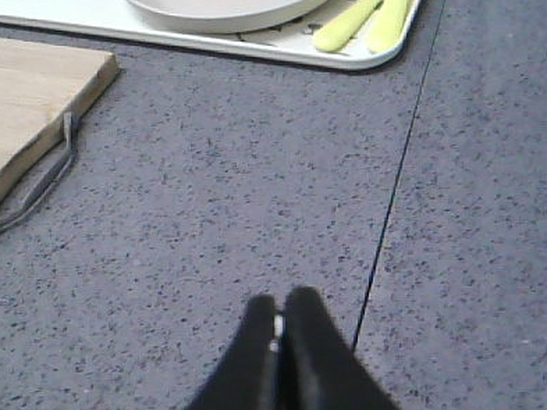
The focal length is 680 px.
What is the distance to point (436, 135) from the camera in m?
0.41

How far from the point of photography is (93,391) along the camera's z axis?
0.31 metres

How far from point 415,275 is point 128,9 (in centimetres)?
34.1

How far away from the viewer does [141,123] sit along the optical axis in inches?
17.57

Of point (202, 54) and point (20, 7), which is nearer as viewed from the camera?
point (202, 54)

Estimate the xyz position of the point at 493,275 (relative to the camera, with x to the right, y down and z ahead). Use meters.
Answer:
(0.107, 0.034, 0.337)

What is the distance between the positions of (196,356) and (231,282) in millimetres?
43

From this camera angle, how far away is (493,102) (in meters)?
0.43

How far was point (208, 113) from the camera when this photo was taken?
44.7cm

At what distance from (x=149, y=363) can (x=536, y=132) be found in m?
0.26

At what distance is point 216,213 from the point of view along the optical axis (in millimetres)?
382

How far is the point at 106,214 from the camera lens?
390 mm

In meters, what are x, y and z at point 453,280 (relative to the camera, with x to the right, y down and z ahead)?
(0.088, 0.036, 0.338)

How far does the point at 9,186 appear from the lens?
40.7 centimetres

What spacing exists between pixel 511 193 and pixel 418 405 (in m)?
0.14

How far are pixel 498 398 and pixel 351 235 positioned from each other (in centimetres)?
10.8

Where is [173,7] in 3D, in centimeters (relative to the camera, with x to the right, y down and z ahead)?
(-8.1, -15.9, 54.3)

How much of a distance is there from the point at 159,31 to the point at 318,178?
20.4cm

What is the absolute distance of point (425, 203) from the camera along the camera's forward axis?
1.227 feet

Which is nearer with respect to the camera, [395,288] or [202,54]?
[395,288]

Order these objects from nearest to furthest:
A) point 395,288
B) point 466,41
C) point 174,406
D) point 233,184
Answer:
1. point 174,406
2. point 395,288
3. point 233,184
4. point 466,41

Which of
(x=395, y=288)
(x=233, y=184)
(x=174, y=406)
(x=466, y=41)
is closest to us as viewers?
(x=174, y=406)

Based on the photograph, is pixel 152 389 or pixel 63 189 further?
pixel 63 189
